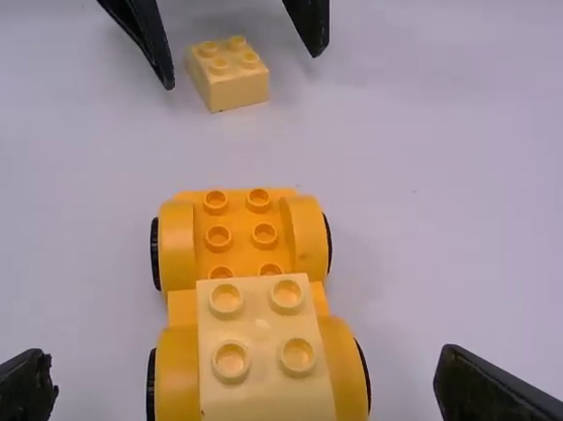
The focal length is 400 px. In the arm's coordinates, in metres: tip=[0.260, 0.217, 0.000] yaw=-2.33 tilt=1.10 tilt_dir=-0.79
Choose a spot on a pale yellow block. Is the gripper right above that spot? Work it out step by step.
Pale yellow block: pixel (265, 383)
Spot straight below the gripper: (243, 369)
Gap right in the image ≈ 0.005 m
Gap up in the image ≈ -0.002 m
Image right, in the arm's axes = (cos(yaw), sin(yaw)) = (cos(-2.33), sin(-2.33)) = (-0.688, -0.725)
Image up, in the arm's axes = (-sin(yaw), cos(yaw)) = (0.725, -0.688)
Move = gap right · image right + gap up · image up = 0.005 · (-0.688, -0.725) + (-0.002) · (0.725, -0.688) = (-0.005, -0.002) m
Target = tip + move = (0.260, 0.217) + (-0.005, -0.002) = (0.255, 0.215) m
Length of the move = √((-0.005)² + (-0.002)²) = 0.005 m
Lined up (within 0.02 m)? 0.005 < 0.02, so yes
